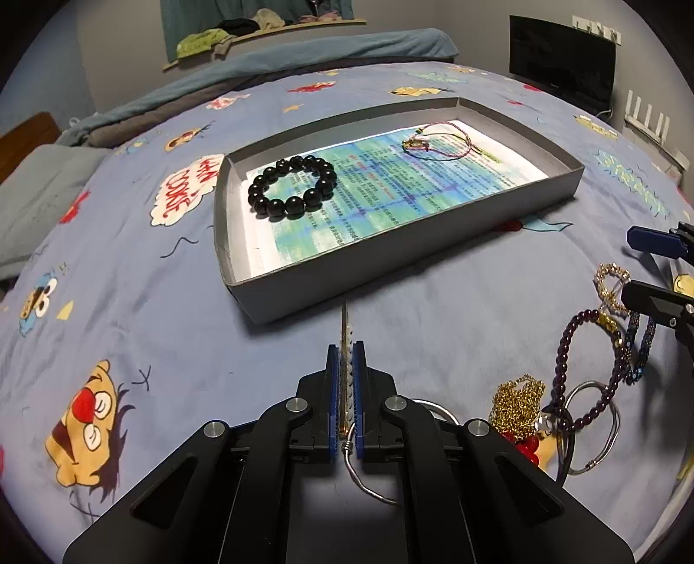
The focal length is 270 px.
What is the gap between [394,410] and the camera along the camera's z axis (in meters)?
0.08

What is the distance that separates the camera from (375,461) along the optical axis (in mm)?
66

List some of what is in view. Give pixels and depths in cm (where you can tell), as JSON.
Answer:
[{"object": "silver ring", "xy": [592, 425]}, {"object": "purple bead bracelet", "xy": [581, 369]}, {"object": "grey tray", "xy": [369, 269], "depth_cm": 13.7}, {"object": "pink cord bracelet", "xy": [438, 141]}, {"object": "silver bangle", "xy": [369, 482]}, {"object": "black bead bracelet", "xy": [293, 187]}]

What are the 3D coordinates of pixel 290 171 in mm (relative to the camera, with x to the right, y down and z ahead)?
(-54, -111, 237)

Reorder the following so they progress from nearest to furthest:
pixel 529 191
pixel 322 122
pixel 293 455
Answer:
pixel 293 455, pixel 529 191, pixel 322 122

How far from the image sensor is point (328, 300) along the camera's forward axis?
143 millimetres

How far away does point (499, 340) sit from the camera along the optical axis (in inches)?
4.44

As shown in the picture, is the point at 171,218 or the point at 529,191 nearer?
the point at 529,191

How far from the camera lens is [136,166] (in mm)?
387

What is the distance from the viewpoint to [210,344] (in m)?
0.14

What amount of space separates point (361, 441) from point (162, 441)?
10.6 cm

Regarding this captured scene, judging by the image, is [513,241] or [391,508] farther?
[513,241]

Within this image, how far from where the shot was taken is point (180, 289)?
0.16m

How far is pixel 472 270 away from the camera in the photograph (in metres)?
0.14

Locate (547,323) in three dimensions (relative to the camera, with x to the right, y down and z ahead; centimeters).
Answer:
(10.6, 2.0, 11.1)

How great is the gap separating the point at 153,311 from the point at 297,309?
0.11m

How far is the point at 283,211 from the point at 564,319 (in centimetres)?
20.2

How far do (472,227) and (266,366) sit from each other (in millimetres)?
139
